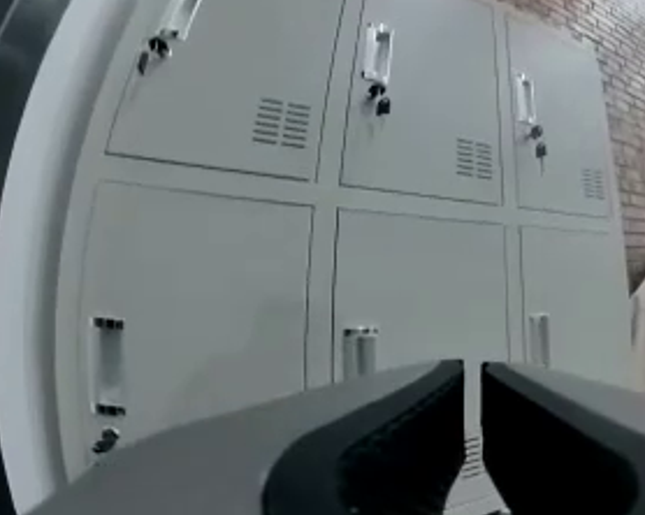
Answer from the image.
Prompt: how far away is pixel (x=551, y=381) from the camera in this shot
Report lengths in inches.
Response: 3.2 inches

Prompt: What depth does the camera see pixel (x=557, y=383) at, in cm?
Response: 7.8 centimetres

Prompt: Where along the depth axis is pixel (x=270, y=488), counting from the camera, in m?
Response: 0.062 metres

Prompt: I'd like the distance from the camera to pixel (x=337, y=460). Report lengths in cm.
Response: 6.8 centimetres

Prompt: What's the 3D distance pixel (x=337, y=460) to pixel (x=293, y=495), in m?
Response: 0.011 metres

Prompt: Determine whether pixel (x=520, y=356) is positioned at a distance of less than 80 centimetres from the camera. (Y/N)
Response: Y

